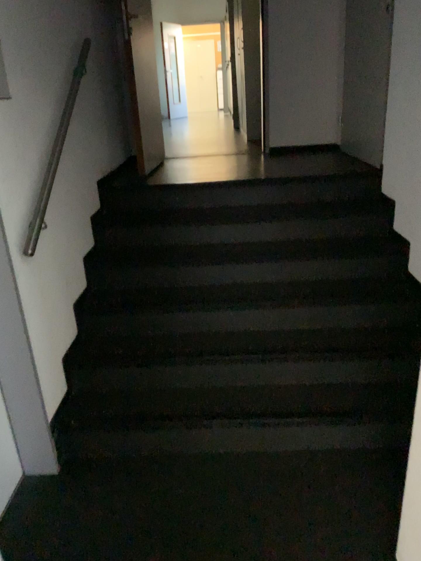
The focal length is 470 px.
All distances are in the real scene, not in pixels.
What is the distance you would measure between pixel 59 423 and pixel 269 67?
323 centimetres

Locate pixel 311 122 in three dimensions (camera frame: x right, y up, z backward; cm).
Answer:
(89, 133, -411)

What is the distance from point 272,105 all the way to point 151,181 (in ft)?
4.53

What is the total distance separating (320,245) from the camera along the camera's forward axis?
9.20ft

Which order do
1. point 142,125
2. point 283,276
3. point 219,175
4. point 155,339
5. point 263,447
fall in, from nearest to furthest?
point 263,447 < point 155,339 < point 283,276 < point 219,175 < point 142,125

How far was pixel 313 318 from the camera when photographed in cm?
254

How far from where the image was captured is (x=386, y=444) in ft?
6.90

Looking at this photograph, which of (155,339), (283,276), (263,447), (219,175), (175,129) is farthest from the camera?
(175,129)

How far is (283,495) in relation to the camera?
1934mm

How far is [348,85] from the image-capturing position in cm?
352

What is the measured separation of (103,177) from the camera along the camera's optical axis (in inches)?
130

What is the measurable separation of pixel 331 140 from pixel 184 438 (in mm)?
3006

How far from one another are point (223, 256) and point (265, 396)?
2.98 ft

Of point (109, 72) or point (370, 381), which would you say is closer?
point (370, 381)

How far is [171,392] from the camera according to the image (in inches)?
90.7

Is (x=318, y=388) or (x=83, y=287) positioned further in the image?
(x=83, y=287)

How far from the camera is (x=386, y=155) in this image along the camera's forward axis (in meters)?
2.79

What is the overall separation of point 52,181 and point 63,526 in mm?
1500

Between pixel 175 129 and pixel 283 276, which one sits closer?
pixel 283 276

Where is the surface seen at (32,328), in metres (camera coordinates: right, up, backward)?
(-0.74, -0.23, -1.97)

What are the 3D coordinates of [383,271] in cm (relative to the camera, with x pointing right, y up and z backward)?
(98, 1, -266)

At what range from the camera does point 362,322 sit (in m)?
2.50

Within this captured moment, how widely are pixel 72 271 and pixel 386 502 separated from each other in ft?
6.02
